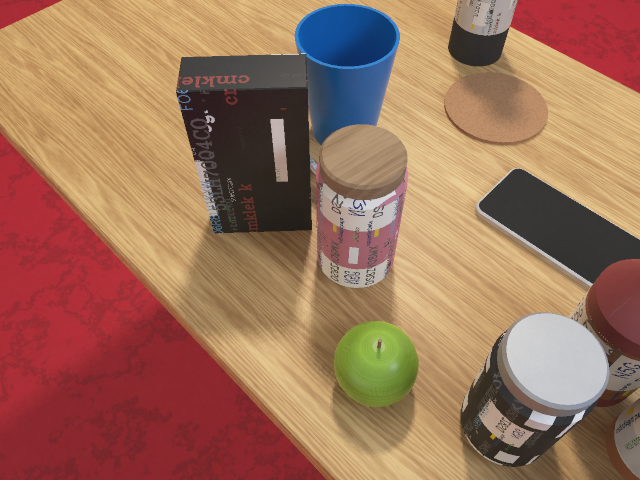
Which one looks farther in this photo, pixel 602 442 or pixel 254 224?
pixel 254 224

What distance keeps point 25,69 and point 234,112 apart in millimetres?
376

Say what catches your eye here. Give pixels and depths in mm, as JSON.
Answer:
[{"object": "cup", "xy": [348, 47], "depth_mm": 549}, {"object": "phone", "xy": [556, 227], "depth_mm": 505}]

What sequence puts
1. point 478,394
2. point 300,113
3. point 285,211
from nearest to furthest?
point 478,394
point 300,113
point 285,211

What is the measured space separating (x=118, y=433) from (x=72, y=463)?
0.294ft

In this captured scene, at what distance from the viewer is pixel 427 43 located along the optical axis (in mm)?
664

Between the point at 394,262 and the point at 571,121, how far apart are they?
256mm

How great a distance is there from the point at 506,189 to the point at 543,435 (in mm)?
254

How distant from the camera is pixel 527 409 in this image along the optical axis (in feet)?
1.054

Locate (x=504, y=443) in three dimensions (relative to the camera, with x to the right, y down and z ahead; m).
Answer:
(0.115, 0.127, 0.363)

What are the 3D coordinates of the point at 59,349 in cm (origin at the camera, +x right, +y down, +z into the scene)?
(-52.5, 22.1, 117.1)

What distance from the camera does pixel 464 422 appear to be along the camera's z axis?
15.82 inches

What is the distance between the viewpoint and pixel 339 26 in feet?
1.750

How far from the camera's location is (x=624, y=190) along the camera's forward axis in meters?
0.538

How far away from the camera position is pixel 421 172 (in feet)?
1.814

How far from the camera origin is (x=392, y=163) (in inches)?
15.19

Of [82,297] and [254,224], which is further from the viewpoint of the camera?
[82,297]

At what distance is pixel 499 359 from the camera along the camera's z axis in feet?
1.079
